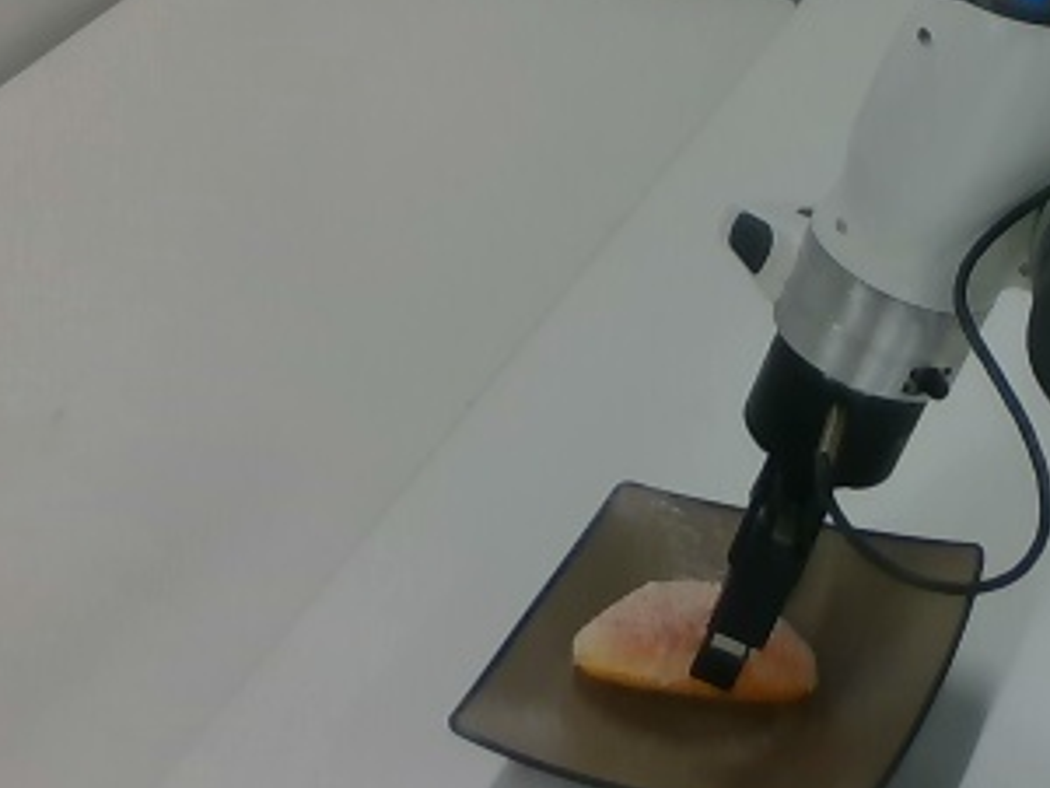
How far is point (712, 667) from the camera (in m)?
0.98
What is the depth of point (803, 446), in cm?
92.9
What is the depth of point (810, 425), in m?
0.92
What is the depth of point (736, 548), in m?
0.96
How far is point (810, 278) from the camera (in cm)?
89.7
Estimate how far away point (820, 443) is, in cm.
92.5
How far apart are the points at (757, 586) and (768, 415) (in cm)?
7.5
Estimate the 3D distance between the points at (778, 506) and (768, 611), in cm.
4.7
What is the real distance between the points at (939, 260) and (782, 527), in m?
0.14
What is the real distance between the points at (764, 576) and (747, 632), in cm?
3.3
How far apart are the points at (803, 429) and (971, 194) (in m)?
0.14
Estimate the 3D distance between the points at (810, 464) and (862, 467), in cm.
2.3
